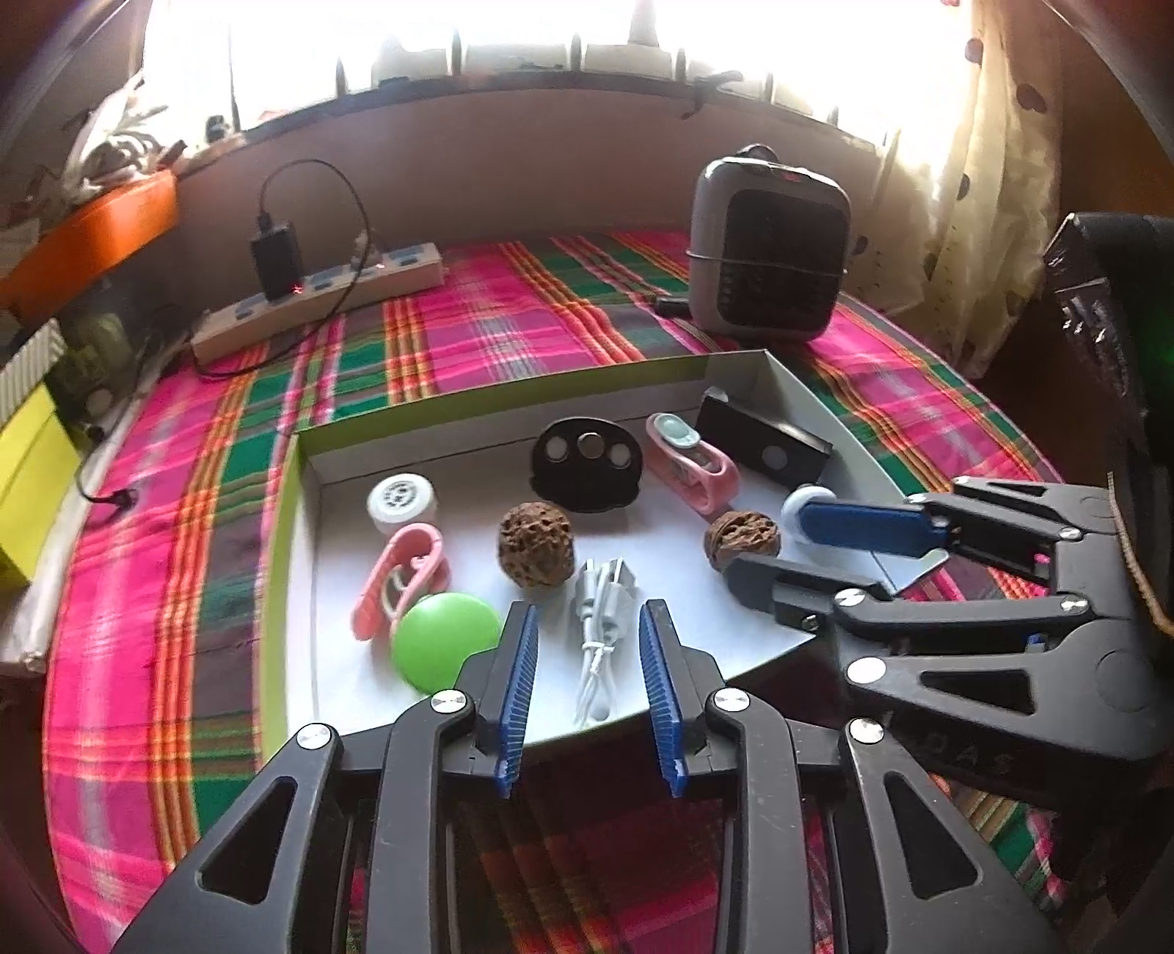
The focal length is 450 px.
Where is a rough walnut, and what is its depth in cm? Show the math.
Location: (534, 541)
Opposite edges: (531, 503), (538, 585)
Size in pixels = √((538 - 531)² + (585 - 503)²) = 82 px
Real size ≈ 2.8 cm
Distance from the camera = focal length × real size / size in pixels = 450 × 2.8 / 82 = 15.4 cm
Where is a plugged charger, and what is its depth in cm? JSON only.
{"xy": [278, 260], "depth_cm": 29.4}
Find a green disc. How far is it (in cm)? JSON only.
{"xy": [445, 639], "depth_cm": 11.9}
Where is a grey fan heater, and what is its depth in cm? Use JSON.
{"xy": [771, 250], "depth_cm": 24.9}
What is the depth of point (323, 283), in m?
0.33
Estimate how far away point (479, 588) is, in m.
0.16
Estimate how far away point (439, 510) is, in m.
0.19
